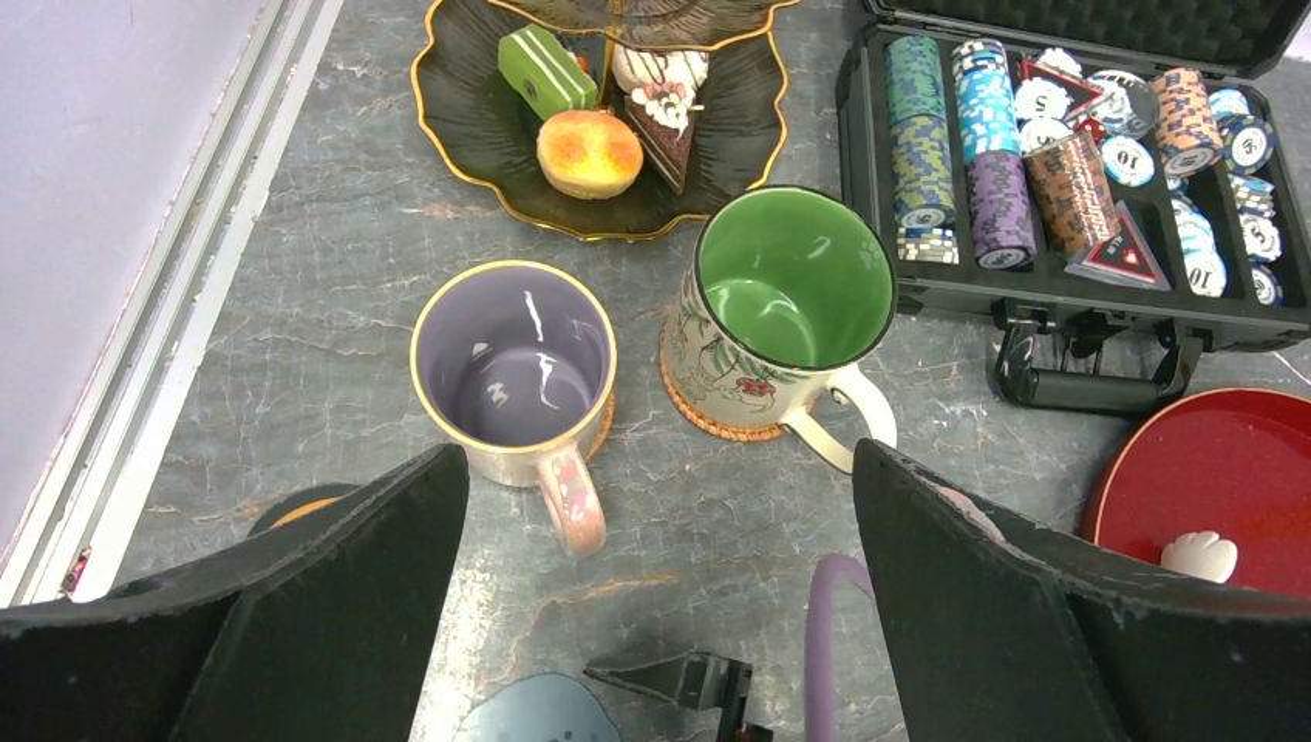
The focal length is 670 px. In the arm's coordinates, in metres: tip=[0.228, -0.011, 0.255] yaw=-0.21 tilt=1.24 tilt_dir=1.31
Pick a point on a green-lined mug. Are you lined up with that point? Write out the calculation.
Green-lined mug: pixel (789, 302)
Where the gripper would land if lowered vertically: (600, 555)
Error right in the image ~ 0.113 m
Error up in the image ~ 0.153 m
Image right, in the arm's axes = (cos(yaw), sin(yaw)) = (cos(-0.21), sin(-0.21)) = (0.978, -0.208)
Image up, in the arm's axes = (-sin(yaw), cos(yaw)) = (0.208, 0.978)
Move = error right * image right + error up * image up = 0.113 * (0.978, -0.208) + 0.153 * (0.208, 0.978) = (0.142, 0.126) m
New position = tip + move = (0.228, -0.011) + (0.142, 0.126) = (0.370, 0.115) m
Length of the move = sqrt(0.142**2 + 0.126**2) = 0.190 m
Lined up (within 0.02 m)? 0.190 >= 0.02, so no
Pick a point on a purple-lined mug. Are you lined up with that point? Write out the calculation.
Purple-lined mug: pixel (515, 373)
Where the gripper would land if lowered vertically: (600, 555)
Error right in the image ~ -0.053 m
Error up in the image ~ 0.100 m
Image right, in the arm's axes = (cos(yaw), sin(yaw)) = (cos(-0.21), sin(-0.21)) = (0.978, -0.208)
Image up, in the arm's axes = (-sin(yaw), cos(yaw)) = (0.208, 0.978)
Move = error right * image right + error up * image up = -0.053 * (0.978, -0.208) + 0.100 * (0.208, 0.978) = (-0.031, 0.109) m
New position = tip + move = (0.228, -0.011) + (-0.031, 0.109) = (0.197, 0.098) m
Length of the move = sqrt((-0.031)**2 + 0.109**2) = 0.113 m
Lined up (within 0.02 m)? 0.113 >= 0.02, so no
